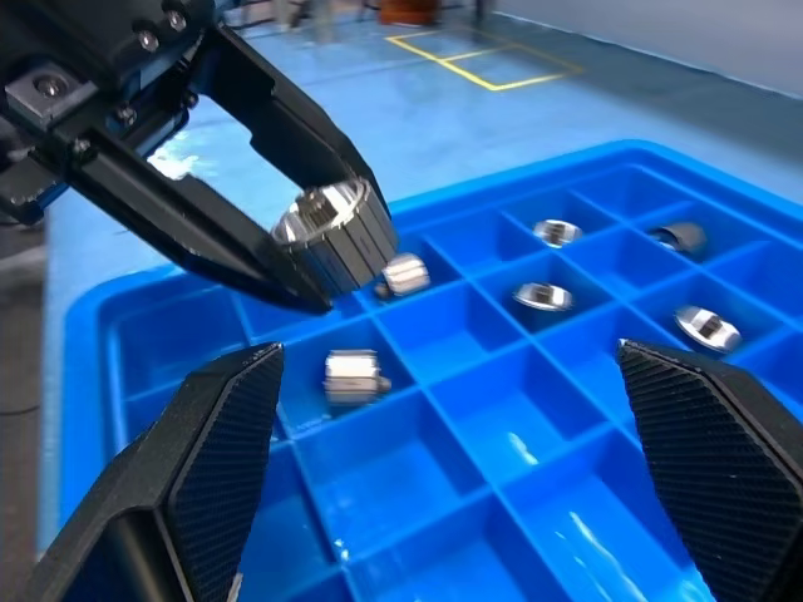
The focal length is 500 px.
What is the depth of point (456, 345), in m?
0.27
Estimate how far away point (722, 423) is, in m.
0.07
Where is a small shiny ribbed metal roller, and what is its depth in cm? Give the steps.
Pixel: (339, 232)
Opposite edges: (304, 193), (381, 272)
Span in the image = √((381 − 304)² + (272 − 193)²) = 110 px
True span ≈ 3.3 cm
Depth = focal length × true span ÷ span in the image = 500 × 3.3 ÷ 110 = 15.0 cm
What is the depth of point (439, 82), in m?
0.69
